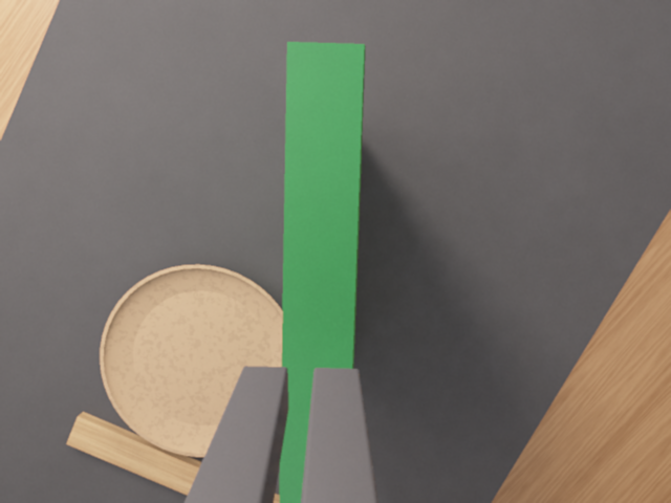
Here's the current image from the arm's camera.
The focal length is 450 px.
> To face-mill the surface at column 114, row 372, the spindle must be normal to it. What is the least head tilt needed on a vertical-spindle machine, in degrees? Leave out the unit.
25
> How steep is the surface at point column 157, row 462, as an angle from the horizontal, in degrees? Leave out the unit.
0
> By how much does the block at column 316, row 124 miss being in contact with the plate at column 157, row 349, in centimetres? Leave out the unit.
0.7
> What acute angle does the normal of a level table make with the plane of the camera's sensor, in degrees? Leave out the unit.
83
